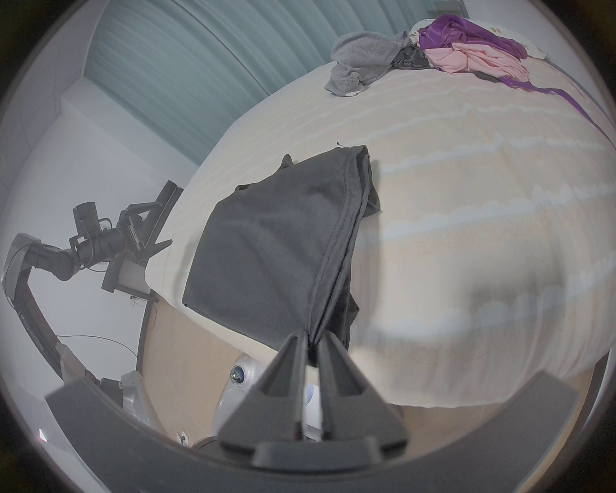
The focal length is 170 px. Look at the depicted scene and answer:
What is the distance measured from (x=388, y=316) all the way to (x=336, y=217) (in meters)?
0.089

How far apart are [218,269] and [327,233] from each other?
0.518 ft

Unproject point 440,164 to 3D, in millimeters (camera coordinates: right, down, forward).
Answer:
(131, -81, 127)

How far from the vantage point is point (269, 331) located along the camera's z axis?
13.4cm

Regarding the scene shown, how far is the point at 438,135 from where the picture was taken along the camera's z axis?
138mm

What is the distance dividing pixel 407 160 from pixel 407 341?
171 millimetres

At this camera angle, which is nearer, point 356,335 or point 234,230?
point 356,335

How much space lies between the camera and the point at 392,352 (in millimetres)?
94

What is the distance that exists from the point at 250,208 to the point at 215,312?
14.4 cm

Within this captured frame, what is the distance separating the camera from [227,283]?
0.612ft

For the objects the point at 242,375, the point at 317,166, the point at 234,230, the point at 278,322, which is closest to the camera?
the point at 278,322

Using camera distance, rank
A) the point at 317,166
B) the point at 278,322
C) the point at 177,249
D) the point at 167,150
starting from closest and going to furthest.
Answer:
the point at 278,322 → the point at 317,166 → the point at 177,249 → the point at 167,150

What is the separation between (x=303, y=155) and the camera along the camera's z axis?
255mm

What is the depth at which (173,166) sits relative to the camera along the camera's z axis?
71.48 inches

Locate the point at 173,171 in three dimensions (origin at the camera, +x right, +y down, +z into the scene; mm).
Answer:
(-1901, -1064, 1821)

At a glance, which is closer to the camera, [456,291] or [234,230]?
[456,291]

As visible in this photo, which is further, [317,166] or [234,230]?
[234,230]

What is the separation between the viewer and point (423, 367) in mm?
80

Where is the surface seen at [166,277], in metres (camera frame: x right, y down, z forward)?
(-0.430, 0.093, 0.407)

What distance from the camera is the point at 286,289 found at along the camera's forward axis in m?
0.140

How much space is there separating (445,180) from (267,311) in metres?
0.203

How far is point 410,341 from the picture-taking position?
0.091 m

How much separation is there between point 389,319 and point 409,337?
0.018m
